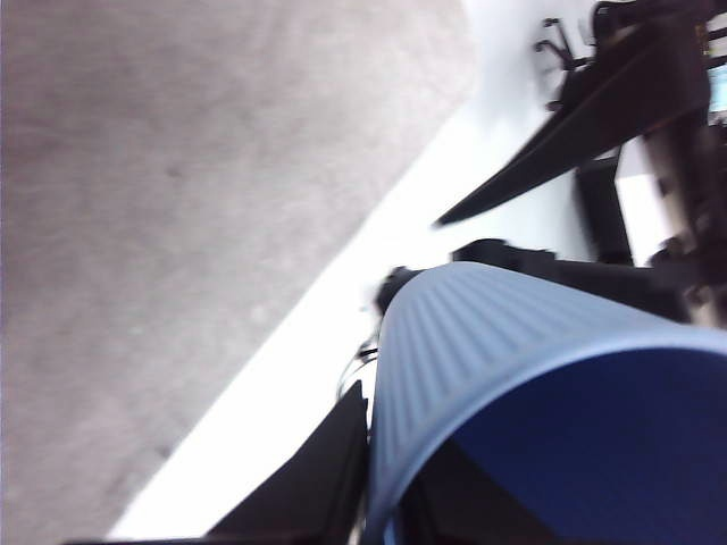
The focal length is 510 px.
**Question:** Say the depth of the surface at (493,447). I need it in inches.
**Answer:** Approx. 6.2 in.

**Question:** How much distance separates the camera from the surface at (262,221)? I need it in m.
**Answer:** Approx. 0.366 m.

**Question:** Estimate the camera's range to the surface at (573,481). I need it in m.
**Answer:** Approx. 0.141 m.

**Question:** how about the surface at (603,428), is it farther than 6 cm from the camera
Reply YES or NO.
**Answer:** YES.

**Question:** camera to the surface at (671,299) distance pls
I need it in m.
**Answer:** Approx. 0.243 m.

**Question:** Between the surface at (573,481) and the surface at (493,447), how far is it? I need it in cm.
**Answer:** Approx. 2.5 cm.

